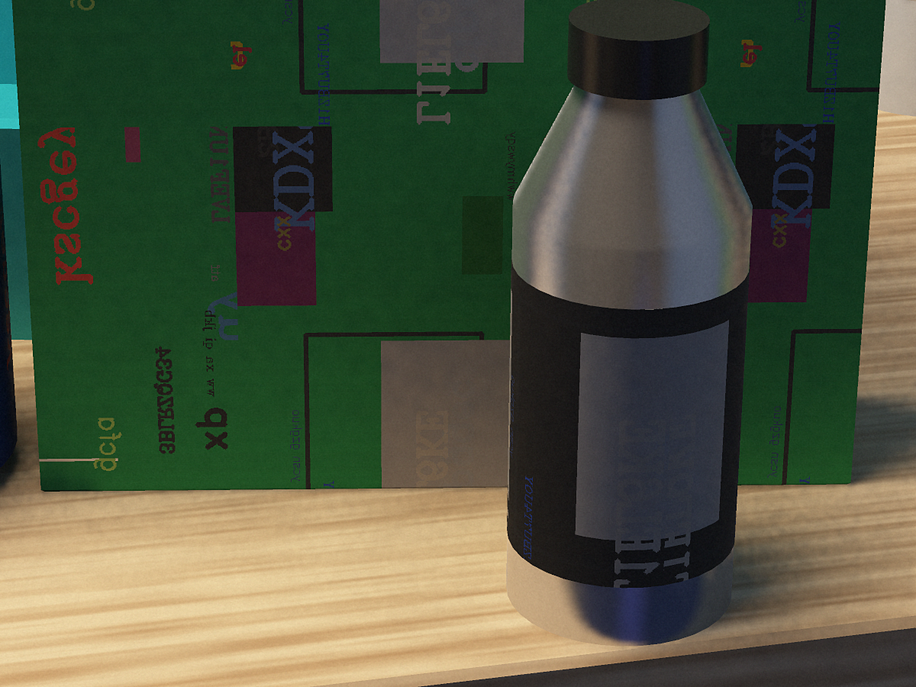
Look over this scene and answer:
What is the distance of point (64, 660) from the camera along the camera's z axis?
63.3 centimetres

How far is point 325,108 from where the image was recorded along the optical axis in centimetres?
66.7

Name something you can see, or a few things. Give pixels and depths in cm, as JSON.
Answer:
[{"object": "bottle", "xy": [627, 340], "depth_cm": 61.0}]

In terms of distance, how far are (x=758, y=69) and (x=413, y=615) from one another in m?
0.15

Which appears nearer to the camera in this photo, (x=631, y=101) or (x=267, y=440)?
(x=631, y=101)

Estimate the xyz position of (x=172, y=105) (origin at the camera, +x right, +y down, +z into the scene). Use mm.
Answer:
(-67, -55, 665)

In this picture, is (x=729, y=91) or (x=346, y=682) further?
(x=729, y=91)

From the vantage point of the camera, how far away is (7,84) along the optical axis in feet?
3.19

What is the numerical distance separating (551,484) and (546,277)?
0.160 ft

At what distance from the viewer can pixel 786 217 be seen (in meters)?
0.68

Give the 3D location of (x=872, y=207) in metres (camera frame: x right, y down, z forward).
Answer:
(0.128, -0.042, 0.884)

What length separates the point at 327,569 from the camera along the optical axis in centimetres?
67.2

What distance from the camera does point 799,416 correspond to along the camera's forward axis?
704mm

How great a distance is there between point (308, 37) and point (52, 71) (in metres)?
0.06

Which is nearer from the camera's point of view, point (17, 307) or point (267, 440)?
point (267, 440)

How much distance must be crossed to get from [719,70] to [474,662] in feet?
0.49

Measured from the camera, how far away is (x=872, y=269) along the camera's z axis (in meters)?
0.84

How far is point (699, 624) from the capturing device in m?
0.65
